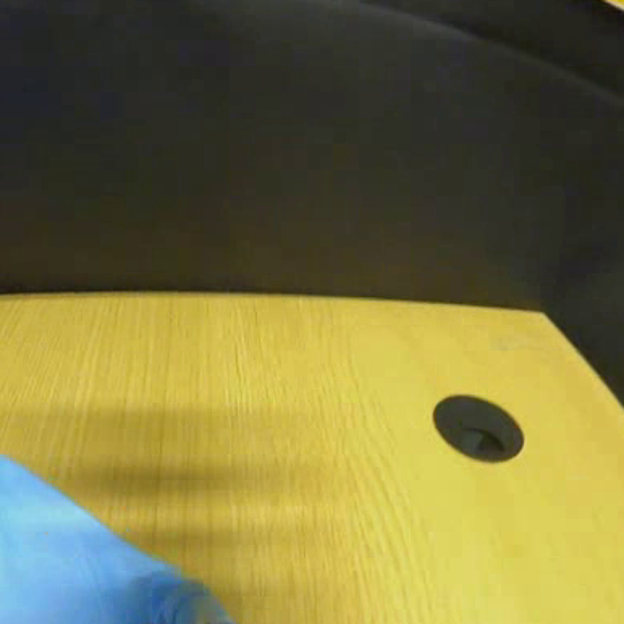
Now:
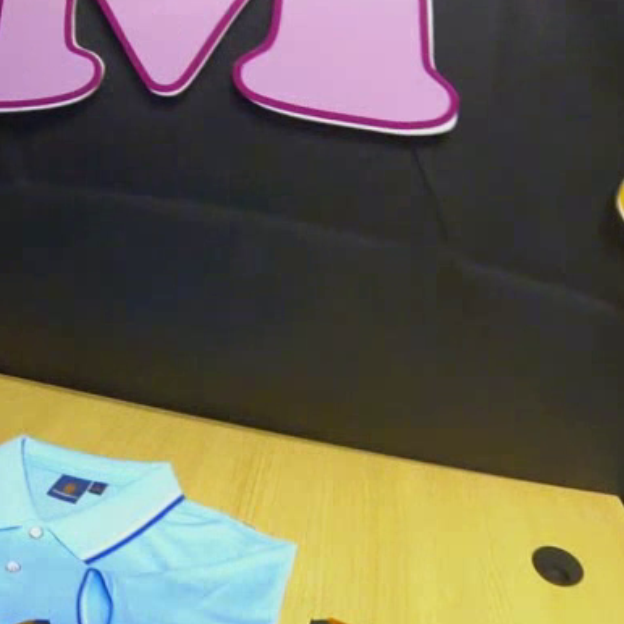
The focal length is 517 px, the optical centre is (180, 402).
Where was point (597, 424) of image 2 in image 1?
[488, 210]
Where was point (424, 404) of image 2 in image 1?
[202, 211]
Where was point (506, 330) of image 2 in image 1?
[291, 69]
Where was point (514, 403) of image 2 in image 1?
[346, 187]
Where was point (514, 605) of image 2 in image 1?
[416, 494]
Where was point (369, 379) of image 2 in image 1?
[101, 188]
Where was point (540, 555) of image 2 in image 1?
[446, 411]
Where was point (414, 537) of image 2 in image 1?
[221, 411]
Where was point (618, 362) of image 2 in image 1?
[496, 111]
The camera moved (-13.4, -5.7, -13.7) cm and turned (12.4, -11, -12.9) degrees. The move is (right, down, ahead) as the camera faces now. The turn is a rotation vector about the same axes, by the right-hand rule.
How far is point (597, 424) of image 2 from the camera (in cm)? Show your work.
In image 1: (488, 210)
Lens distortion: too large to triangulate
Depth ≈ 39.0 cm
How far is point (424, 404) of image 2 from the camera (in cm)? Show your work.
In image 1: (202, 211)
Lens distortion: too large to triangulate
Depth ≈ 44.5 cm
